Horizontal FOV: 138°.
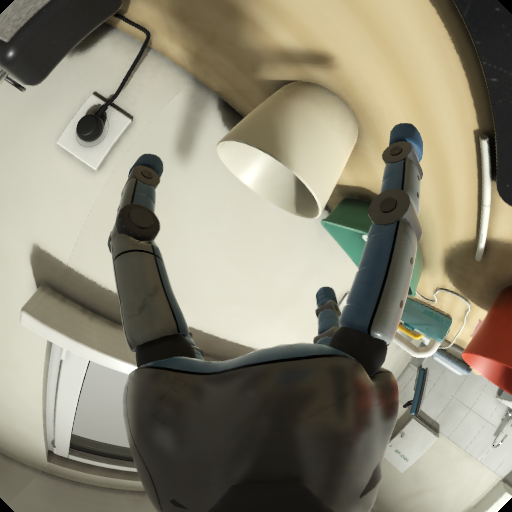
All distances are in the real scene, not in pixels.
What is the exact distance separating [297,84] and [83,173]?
0.932 ft

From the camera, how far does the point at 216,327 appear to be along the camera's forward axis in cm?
38.0

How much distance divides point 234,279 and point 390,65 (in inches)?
14.03

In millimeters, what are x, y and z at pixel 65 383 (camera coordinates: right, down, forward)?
(-456, 305, 294)

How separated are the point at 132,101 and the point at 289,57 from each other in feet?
0.713

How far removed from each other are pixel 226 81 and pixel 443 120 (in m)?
0.248

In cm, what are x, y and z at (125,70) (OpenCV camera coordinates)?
(-18.6, -26.4, 17.8)

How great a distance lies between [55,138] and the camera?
166 mm

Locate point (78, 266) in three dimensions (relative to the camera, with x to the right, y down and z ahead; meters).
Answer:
(-0.264, 0.016, 0.238)

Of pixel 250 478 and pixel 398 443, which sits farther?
pixel 398 443

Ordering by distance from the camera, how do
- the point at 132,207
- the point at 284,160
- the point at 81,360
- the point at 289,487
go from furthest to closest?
the point at 81,360, the point at 284,160, the point at 132,207, the point at 289,487

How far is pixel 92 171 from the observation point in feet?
0.698

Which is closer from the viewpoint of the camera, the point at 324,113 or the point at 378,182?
the point at 324,113

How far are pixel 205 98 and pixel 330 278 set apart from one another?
446 mm

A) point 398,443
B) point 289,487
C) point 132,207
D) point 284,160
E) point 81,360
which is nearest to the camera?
point 289,487

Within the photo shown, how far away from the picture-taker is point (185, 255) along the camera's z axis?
0.313 meters

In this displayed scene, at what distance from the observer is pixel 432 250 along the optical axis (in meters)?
0.253

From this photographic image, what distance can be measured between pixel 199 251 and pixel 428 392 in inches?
91.87

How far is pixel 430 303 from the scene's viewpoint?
437 mm

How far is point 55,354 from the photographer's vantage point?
29.0cm

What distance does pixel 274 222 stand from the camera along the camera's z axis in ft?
1.199

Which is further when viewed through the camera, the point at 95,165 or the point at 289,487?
the point at 95,165

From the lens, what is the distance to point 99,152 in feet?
0.666
